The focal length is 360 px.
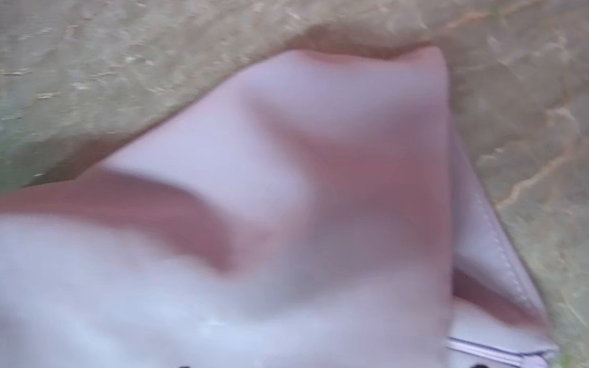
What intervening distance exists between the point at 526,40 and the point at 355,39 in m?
0.098

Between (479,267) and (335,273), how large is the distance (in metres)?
0.083

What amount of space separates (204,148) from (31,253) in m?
0.090

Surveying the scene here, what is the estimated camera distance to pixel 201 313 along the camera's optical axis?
0.513ft

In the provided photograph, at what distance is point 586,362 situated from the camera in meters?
0.159

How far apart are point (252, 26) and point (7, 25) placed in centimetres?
22.3

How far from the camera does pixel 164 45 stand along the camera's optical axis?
0.270m

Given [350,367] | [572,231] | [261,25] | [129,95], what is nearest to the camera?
[350,367]

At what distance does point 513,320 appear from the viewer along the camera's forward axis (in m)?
0.166

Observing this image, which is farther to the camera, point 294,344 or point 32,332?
point 32,332

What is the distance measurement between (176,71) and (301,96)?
0.405 feet

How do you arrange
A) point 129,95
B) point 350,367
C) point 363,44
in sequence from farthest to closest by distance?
point 129,95
point 363,44
point 350,367

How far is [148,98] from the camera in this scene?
0.266 metres

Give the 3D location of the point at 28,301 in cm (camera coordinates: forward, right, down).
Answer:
(17.5, -12.0, 5.0)

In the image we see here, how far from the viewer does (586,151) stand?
0.571 ft

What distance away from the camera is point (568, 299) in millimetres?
166

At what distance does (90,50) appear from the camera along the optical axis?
291 millimetres

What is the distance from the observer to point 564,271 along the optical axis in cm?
16.8

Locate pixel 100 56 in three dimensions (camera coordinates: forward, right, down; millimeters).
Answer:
(287, -144, -90)

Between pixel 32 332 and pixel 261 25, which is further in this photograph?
pixel 261 25

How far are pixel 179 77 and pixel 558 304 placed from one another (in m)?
0.263

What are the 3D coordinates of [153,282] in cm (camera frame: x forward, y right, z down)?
(16.3, -6.1, 4.0)

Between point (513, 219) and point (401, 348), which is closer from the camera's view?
point (401, 348)
